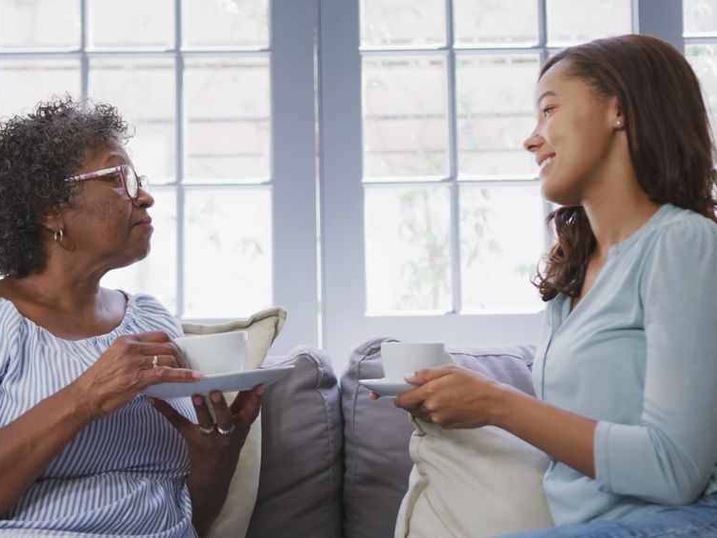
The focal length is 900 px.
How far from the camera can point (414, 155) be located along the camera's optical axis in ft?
8.63

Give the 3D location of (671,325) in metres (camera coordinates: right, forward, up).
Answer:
(0.43, 1.26, -0.08)

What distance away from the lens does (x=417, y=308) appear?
2.61 m

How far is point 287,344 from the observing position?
2480 mm

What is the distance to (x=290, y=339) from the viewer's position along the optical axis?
2.49 m

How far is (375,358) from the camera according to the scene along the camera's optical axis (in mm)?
2073

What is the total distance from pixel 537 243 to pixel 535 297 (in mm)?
157

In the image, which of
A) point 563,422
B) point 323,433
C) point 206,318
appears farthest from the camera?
point 206,318

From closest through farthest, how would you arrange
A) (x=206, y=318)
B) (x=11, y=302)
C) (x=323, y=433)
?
(x=11, y=302) → (x=323, y=433) → (x=206, y=318)

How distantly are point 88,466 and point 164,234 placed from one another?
44.4 inches

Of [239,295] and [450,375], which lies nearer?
[450,375]

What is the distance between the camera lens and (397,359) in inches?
58.0

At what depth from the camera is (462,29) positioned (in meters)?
2.66

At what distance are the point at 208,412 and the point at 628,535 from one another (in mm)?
792

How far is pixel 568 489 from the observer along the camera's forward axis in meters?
1.42

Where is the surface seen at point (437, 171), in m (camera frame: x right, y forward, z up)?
(0.23, 2.63, 0.28)

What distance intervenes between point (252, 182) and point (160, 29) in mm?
535

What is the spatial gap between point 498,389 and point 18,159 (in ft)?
3.30

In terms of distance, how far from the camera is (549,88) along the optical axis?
1.54 metres

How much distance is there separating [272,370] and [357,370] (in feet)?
2.21

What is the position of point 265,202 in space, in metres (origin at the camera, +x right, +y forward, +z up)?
(-0.27, 2.62, 0.19)

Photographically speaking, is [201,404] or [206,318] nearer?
[201,404]

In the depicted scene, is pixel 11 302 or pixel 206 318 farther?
pixel 206 318
